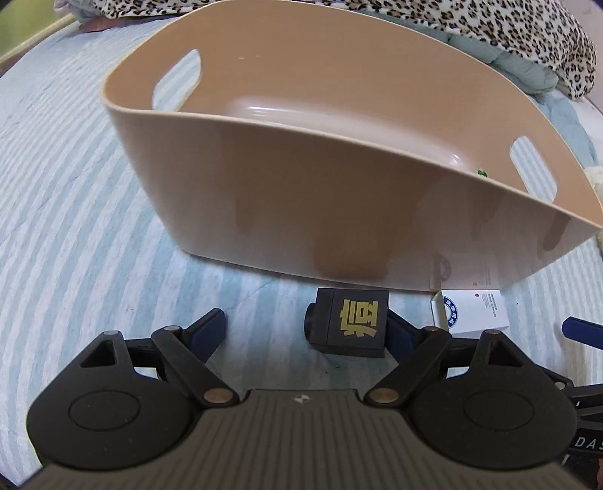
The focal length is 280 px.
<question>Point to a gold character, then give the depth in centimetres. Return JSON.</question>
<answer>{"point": [350, 323], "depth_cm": 12.3}</answer>
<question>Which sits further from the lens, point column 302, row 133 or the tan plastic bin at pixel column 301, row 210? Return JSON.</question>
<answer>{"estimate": "tan plastic bin at pixel column 301, row 210"}</answer>
